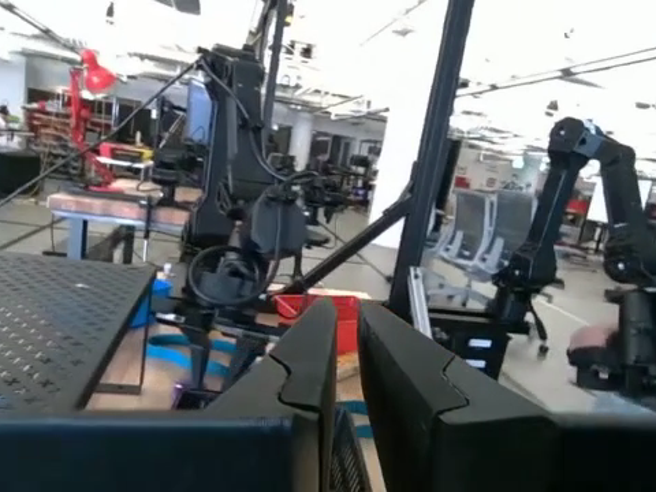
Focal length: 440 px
point (602,447) depth value (centimetres)	4
farther object (point (403,29) | point (179,377))	point (403,29)
point (78,202) / point (196,356) distance (centimetres)	130
foreground pick, point (196,356) vs point (78,202)	point (196,356)
point (611,38) z distance from camera (centimetres)	360
